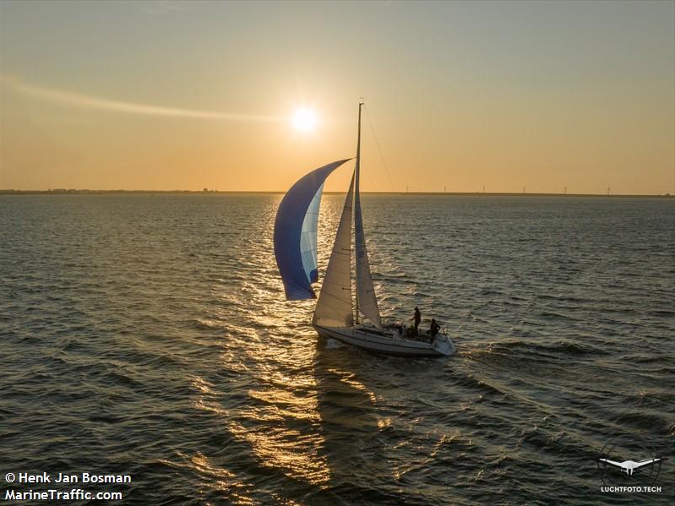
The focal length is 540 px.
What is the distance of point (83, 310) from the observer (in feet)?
131

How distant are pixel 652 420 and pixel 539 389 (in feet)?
16.0

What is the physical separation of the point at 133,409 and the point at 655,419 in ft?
71.4

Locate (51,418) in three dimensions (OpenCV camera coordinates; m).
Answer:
(-11.77, 6.83, 22.13)

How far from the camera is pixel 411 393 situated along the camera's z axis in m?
25.3

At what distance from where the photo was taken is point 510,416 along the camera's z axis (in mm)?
22615

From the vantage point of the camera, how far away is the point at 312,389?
2565cm

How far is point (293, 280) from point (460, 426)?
41.0 feet

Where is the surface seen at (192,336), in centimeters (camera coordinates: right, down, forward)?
(-916, 528, 3387)

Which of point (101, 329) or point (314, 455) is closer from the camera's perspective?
point (314, 455)

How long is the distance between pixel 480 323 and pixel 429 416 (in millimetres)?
15765

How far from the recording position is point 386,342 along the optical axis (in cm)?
2963

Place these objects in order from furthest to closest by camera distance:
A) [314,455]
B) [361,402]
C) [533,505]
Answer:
[361,402], [314,455], [533,505]

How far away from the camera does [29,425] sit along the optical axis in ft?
70.5

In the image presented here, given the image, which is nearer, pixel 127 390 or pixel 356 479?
pixel 356 479

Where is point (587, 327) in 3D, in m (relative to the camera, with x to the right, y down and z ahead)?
(16.73, 4.98, 35.95)

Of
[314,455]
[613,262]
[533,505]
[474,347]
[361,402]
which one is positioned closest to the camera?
[533,505]

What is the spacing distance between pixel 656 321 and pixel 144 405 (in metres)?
33.9

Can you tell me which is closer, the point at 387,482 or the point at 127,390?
the point at 387,482

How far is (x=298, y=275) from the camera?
98.8ft

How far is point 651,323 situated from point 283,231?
26.6m

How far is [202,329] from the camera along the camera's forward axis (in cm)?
3546

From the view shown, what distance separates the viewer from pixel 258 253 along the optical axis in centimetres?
7893
